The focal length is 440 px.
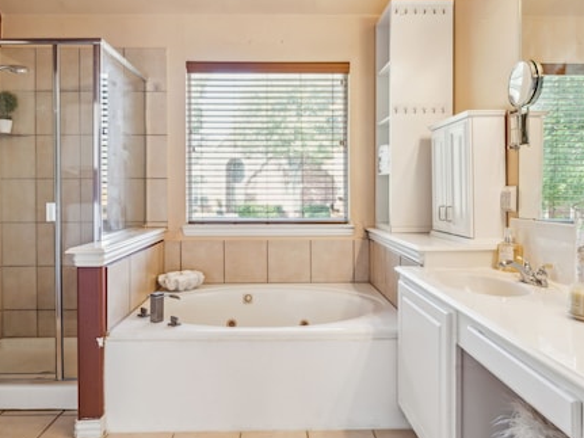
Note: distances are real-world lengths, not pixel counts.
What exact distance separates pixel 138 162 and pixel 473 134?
1.99 m

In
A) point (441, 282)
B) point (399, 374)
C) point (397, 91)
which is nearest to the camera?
point (441, 282)

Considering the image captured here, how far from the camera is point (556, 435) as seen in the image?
113cm

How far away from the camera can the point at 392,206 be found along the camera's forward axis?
265 centimetres

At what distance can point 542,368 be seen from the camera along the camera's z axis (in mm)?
1000

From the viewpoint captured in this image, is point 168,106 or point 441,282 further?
point 168,106

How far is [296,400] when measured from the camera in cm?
209

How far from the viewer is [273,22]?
9.53 ft

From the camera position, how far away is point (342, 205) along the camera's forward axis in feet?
10.1

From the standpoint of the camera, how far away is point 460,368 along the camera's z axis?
1468 mm

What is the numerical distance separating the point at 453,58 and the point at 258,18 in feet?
4.20

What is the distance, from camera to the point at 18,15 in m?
2.83

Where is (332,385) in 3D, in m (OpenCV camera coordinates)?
(0.18, 0.76, 2.09)

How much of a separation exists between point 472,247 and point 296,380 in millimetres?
1001

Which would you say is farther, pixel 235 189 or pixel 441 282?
pixel 235 189

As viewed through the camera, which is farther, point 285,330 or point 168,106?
point 168,106

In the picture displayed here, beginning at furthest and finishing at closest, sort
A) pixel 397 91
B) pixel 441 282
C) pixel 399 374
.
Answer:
pixel 397 91
pixel 399 374
pixel 441 282

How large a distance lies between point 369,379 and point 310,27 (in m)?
2.20

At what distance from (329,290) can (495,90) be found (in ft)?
4.86

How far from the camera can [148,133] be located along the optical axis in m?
2.92

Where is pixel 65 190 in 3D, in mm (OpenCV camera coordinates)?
(-1211, -153, 2303)

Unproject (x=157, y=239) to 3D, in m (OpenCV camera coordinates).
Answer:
(-0.87, 0.13, 2.83)

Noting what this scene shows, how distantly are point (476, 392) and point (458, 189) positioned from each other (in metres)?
1.02
